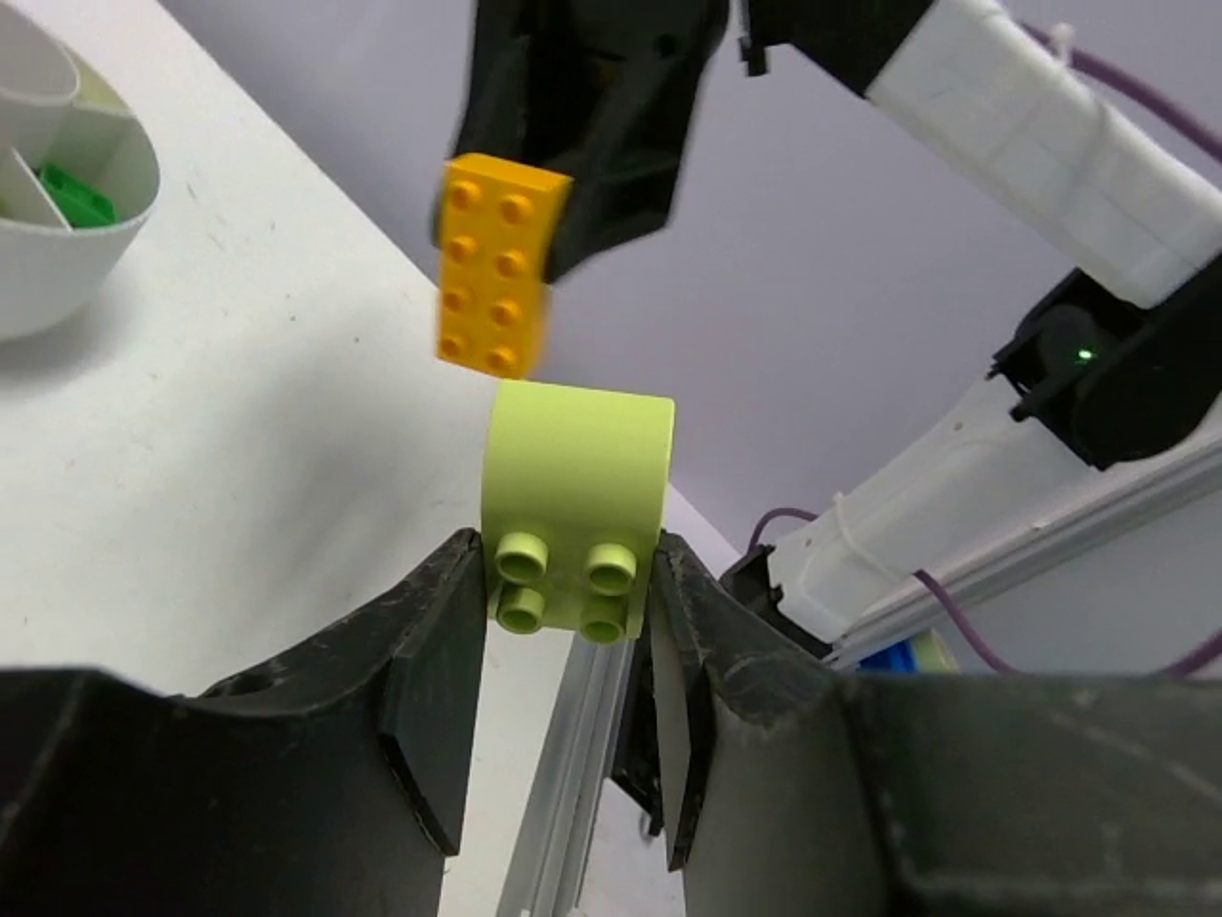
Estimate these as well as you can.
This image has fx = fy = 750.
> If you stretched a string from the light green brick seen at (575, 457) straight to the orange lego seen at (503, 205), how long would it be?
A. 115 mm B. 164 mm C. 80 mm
A
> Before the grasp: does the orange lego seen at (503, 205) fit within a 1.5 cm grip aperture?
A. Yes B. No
B
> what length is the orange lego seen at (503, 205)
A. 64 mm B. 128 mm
A
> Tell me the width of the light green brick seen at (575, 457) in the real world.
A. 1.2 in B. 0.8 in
A
